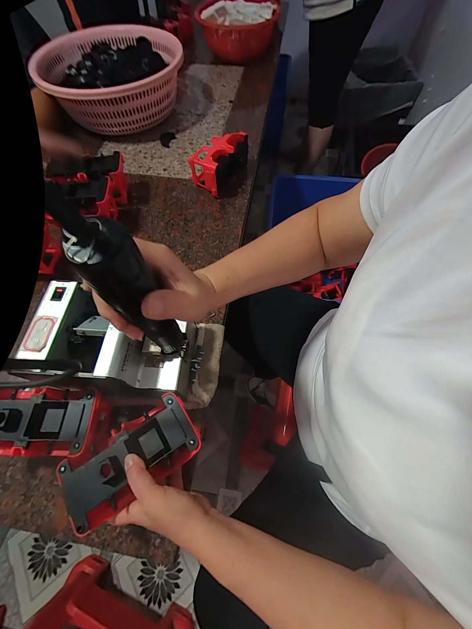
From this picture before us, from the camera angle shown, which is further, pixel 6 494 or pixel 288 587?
pixel 6 494

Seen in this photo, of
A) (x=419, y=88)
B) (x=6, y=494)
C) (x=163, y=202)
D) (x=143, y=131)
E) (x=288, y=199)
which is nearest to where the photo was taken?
(x=6, y=494)

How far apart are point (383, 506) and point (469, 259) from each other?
167 millimetres

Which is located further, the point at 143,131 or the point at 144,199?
the point at 143,131

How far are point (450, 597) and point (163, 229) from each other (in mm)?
622

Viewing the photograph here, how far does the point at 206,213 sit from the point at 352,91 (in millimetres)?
1418

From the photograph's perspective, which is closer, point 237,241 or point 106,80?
point 237,241

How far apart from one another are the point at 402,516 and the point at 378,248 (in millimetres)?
191

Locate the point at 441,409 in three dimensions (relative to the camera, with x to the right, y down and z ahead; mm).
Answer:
(125, 58, 153)

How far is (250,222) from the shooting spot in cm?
137.0

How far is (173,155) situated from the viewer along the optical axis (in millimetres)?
686

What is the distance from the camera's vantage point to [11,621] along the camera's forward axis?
2.466 feet

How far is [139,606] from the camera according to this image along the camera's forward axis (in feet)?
2.35

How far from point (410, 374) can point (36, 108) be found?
98.9cm

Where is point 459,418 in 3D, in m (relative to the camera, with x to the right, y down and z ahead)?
(0.129, 0.060, 0.144)

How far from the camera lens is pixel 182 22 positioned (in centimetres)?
91.9

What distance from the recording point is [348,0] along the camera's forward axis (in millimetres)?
875

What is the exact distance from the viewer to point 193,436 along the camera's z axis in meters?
0.30

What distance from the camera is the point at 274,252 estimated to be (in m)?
0.31

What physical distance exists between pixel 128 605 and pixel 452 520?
1.00m

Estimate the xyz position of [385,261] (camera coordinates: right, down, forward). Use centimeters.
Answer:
(11.8, -4.2, 19.7)

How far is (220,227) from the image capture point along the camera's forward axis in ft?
1.86

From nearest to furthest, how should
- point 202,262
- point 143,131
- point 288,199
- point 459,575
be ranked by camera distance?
point 459,575
point 202,262
point 143,131
point 288,199
